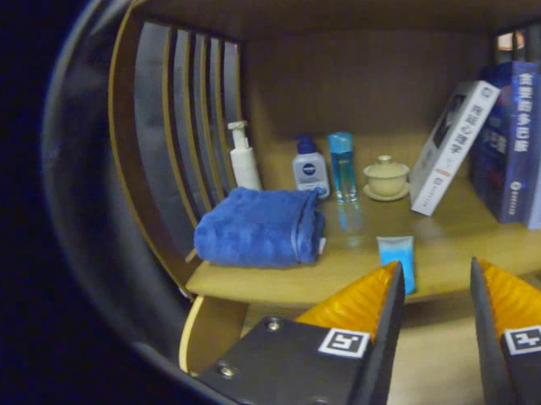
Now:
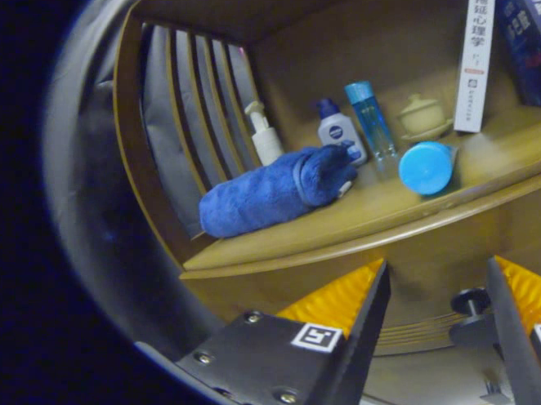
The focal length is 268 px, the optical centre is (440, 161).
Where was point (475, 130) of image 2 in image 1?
[428, 214]
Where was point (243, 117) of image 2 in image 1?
[225, 128]
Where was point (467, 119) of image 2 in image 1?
[424, 205]
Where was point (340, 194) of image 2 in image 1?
[320, 253]
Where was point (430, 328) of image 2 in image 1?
hidden
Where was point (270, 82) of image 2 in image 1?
[253, 84]
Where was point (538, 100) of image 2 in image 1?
[483, 197]
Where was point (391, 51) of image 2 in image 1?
[378, 99]
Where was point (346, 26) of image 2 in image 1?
[346, 60]
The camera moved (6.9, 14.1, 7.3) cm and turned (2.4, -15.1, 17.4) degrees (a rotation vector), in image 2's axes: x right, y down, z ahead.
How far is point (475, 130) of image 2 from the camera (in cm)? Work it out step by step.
Match in image 1: (428, 214)
Lens distortion: too large to triangulate
Depth by eye ≈ 32.4 cm
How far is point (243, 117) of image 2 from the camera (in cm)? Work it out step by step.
Match in image 1: (225, 128)
Lens distortion: too large to triangulate
Depth by eye ≈ 36.3 cm
